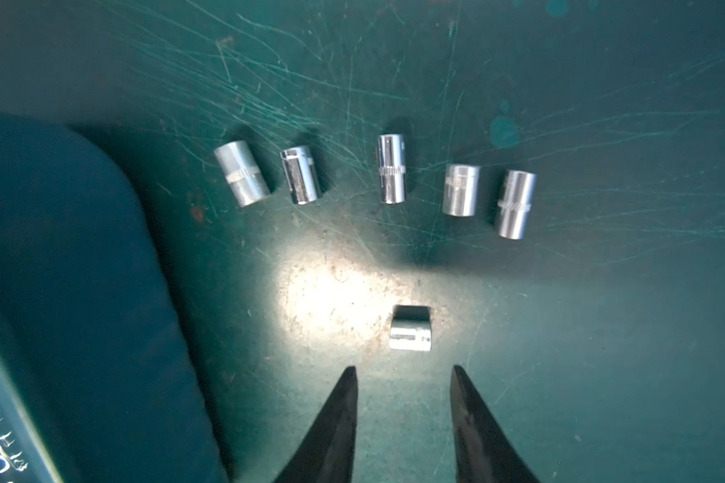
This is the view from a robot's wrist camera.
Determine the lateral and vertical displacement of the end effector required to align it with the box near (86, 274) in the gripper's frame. left: 10.4cm; up: 3.6cm
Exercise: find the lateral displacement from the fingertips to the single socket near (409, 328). right: 0.5cm
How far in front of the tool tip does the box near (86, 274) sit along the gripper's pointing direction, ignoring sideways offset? 1.4cm
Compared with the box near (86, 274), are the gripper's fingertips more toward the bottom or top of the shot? bottom
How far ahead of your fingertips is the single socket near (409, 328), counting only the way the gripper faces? 3.4cm
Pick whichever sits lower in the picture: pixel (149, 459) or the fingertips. pixel (149, 459)
